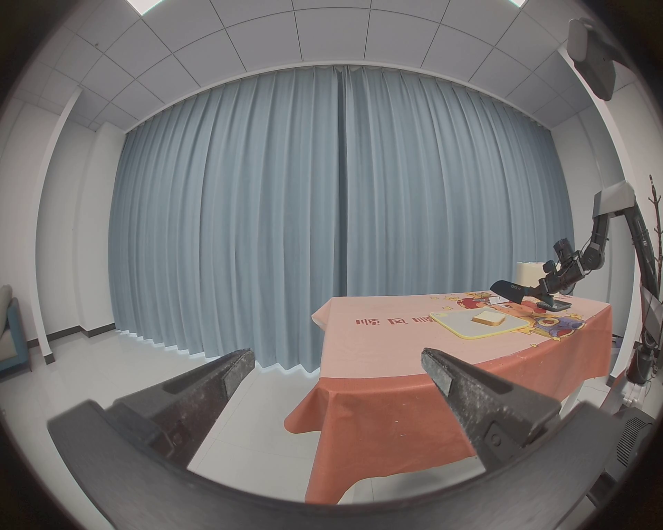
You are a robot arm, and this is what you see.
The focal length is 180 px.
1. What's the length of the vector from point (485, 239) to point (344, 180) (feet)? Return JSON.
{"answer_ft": 4.2}
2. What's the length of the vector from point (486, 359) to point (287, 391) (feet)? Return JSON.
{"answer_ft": 4.3}
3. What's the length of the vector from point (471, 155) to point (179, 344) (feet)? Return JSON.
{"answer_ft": 10.8}
